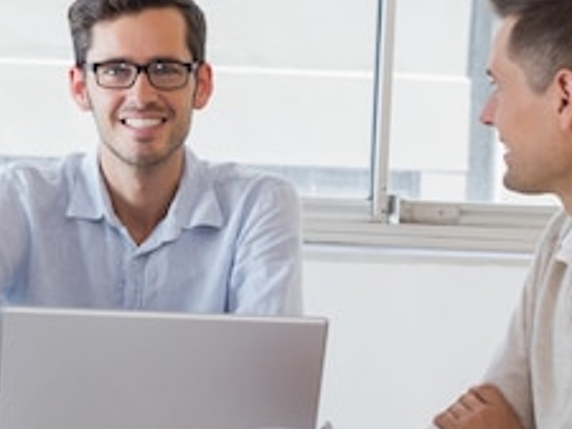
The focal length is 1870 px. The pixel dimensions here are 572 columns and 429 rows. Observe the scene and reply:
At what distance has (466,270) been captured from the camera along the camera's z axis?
3.97m

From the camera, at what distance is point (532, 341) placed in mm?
2336

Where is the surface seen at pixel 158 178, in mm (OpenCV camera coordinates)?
(-214, -60, 3161)

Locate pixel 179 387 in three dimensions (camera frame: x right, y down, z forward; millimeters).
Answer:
(-119, 193, 2081)

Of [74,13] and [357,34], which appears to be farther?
[357,34]

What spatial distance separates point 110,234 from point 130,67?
0.93ft

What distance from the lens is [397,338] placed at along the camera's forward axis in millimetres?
3949

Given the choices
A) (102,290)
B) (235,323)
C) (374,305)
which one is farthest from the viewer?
(374,305)

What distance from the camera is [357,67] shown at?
13.4 feet

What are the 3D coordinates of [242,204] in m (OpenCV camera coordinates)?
(-0.07, -0.02, 3.15)

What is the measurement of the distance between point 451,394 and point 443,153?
541 millimetres

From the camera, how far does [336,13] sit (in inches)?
159

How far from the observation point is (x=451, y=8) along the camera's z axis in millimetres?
4090

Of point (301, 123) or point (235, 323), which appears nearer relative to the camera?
point (235, 323)

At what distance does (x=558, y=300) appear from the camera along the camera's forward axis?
7.68 feet

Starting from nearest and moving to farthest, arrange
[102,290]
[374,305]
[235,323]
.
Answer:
[235,323], [102,290], [374,305]

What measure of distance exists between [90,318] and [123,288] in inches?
44.3

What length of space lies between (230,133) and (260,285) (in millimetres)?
1031

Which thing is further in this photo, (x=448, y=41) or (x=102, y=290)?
(x=448, y=41)

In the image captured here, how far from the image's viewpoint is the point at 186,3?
3.25 metres

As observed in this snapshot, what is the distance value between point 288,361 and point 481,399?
36 centimetres

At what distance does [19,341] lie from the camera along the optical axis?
203cm

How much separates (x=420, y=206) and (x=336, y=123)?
0.86 feet
